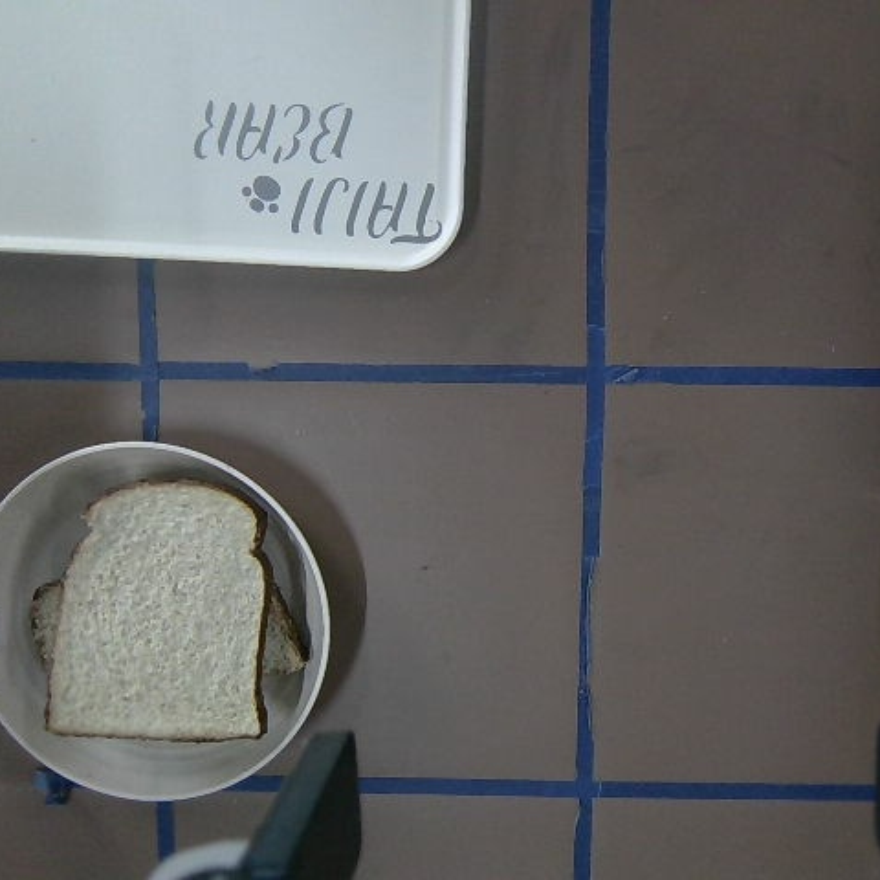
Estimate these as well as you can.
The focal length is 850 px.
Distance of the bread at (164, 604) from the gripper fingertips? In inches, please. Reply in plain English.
13.9 inches away.

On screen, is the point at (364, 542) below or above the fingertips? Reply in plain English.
The point at (364, 542) appears above the fingertips in the 2D image.

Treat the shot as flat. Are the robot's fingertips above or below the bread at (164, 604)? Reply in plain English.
In the shot, the robot's fingertips are below the bread at (164, 604).

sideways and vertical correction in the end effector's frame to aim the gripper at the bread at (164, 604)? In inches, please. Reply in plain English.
You'd move 8.4 inches to the left and 2.1 inches down.

